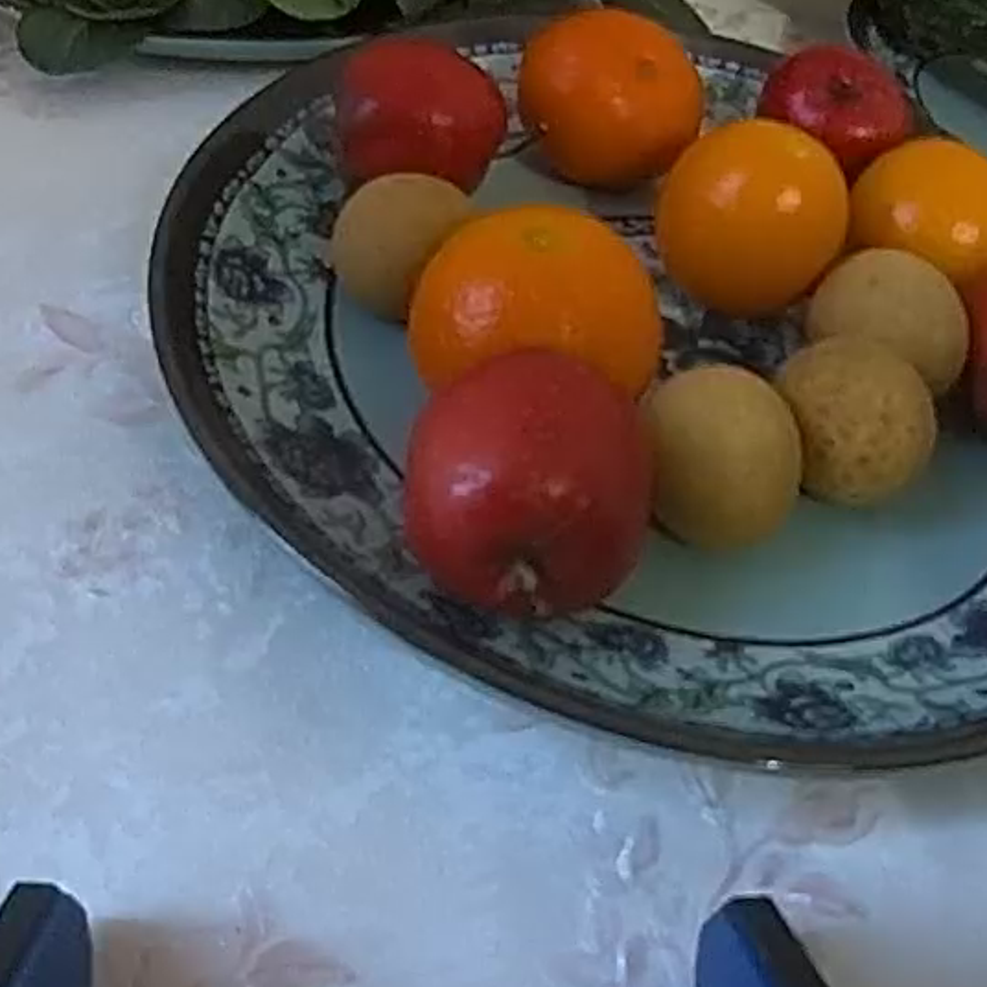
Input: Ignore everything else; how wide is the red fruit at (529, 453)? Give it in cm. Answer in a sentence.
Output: The estimated width of the red fruit at (529, 453) is 2.9 centimetres.
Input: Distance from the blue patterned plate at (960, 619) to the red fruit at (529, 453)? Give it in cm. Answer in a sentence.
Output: Taking depth into account, the red fruit at (529, 453) and the blue patterned plate at (960, 619) are 7.3 centimetres apart.
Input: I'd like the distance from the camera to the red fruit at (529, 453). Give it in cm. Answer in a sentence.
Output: Looking through the camera, the red fruit at (529, 453) is about 12.5 centimetres away.
